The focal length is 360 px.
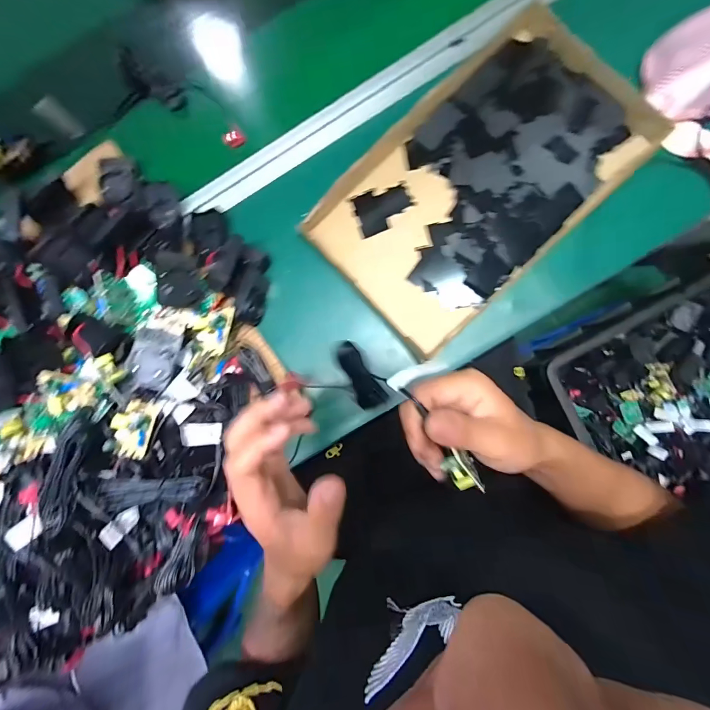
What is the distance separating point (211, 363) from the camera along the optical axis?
0.391 metres

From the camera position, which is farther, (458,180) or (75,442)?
(458,180)

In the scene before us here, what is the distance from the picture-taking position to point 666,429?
2.531 feet

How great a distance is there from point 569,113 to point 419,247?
0.210m

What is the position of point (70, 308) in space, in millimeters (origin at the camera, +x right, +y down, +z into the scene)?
(-312, -51, 395)

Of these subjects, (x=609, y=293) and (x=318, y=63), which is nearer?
(x=318, y=63)

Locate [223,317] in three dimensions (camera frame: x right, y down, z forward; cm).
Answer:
(-13.3, -3.8, 36.7)

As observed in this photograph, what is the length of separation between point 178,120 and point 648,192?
22.12 inches

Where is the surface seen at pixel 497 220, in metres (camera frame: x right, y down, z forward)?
(0.154, -0.145, 0.391)

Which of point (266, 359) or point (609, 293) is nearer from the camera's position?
point (266, 359)

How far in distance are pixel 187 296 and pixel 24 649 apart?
1.256 ft

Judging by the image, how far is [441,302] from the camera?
0.399 meters

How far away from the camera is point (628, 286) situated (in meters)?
0.984

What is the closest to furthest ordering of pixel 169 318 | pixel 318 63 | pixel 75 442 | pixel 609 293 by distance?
pixel 75 442 < pixel 169 318 < pixel 318 63 < pixel 609 293

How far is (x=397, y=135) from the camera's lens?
1.358 ft

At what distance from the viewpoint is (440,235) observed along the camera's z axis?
405mm

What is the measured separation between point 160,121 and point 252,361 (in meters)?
0.327

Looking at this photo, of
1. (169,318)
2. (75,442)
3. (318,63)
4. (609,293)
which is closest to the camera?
(75,442)

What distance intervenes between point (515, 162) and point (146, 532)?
563 mm

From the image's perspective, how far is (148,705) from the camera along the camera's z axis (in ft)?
1.878

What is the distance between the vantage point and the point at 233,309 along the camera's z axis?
0.375 metres

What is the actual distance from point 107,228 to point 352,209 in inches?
10.14

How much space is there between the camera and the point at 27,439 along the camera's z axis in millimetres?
363
